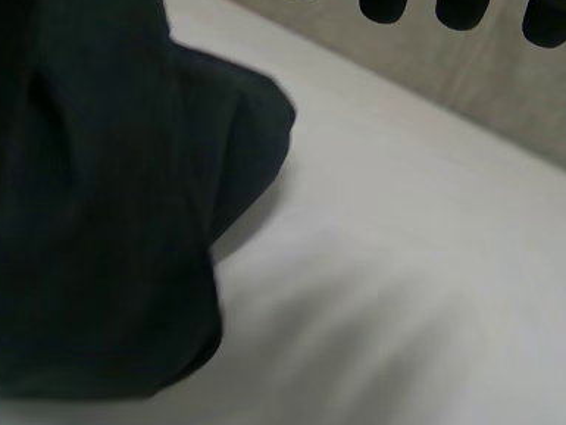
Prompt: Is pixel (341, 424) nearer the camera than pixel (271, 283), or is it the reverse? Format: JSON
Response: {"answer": "pixel (341, 424)"}

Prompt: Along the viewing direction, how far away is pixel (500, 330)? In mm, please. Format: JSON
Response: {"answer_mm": 307}

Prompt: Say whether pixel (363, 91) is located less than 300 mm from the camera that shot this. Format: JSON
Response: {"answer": false}

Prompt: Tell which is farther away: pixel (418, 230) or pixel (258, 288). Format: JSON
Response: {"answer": "pixel (418, 230)"}

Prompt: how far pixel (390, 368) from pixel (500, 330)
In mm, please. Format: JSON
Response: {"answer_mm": 86}

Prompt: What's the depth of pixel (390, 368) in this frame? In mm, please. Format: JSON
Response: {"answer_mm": 255}

